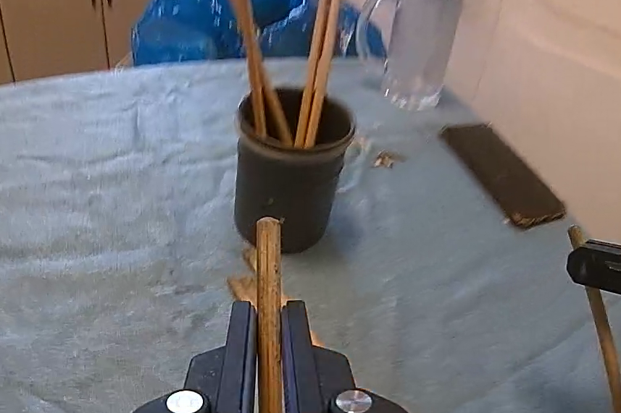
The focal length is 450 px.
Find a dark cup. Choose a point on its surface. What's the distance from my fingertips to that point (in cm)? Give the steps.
Where the fingertips would meet: at (268, 314), depth ≈ 13.1 cm
Dark cup: at (281, 182), depth ≈ 29.3 cm
Forward = object depth − fingertip depth = 29.3 − 13.1 = 16.2 cm
Right of the fingertips ≈ 0.8 cm
Down from the fingertips ≈ -4.5 cm
Straight-line distance = √(forward² + right² + down²) = √(16.2² + 0.8² + (-4.5)²) = 16.8 cm
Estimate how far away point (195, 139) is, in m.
0.444
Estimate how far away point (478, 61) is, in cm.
66.8
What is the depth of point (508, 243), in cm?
36.1
